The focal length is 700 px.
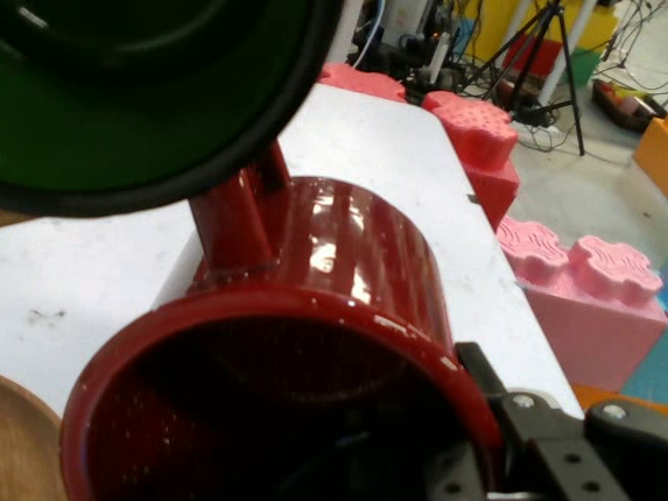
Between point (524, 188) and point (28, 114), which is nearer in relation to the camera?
point (28, 114)

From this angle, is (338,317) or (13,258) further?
(13,258)

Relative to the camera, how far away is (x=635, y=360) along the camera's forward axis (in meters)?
1.094

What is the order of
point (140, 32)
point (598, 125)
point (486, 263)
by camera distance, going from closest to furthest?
1. point (140, 32)
2. point (486, 263)
3. point (598, 125)

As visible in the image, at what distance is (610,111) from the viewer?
299.6 cm

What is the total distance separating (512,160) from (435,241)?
1850 millimetres

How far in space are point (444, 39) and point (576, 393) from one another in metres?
1.244

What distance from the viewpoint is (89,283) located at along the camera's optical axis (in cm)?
39.2

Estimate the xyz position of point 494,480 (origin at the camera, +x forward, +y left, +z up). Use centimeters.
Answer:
(12.7, -2.9, -4.1)

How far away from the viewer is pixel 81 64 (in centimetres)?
16.6

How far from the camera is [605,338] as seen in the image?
3.497ft

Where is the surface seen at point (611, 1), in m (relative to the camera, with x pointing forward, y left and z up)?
(2.842, -1.095, 0.984)

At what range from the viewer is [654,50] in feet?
11.842

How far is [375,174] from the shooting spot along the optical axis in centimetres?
60.6

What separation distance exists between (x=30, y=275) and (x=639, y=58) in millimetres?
3786

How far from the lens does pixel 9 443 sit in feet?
0.949

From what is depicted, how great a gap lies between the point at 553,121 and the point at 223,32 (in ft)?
8.551

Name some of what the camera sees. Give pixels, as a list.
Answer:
- red mug [335, 284]
